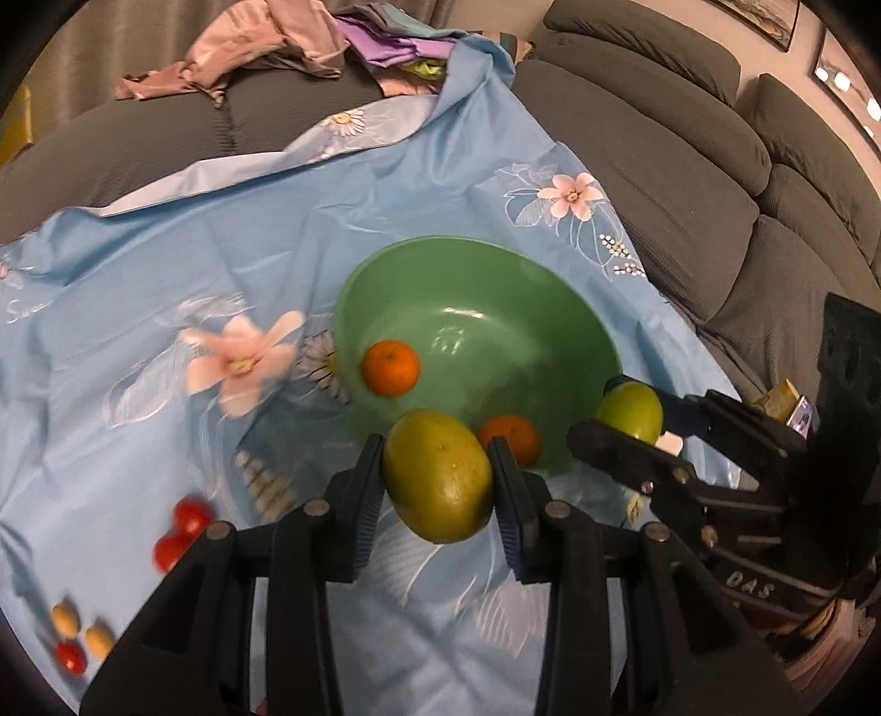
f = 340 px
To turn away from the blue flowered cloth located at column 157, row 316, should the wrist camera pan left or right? Right
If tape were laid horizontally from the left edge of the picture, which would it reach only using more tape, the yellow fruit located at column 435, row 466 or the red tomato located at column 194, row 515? The yellow fruit
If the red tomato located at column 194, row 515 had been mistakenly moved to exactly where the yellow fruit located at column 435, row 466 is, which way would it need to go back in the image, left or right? Left
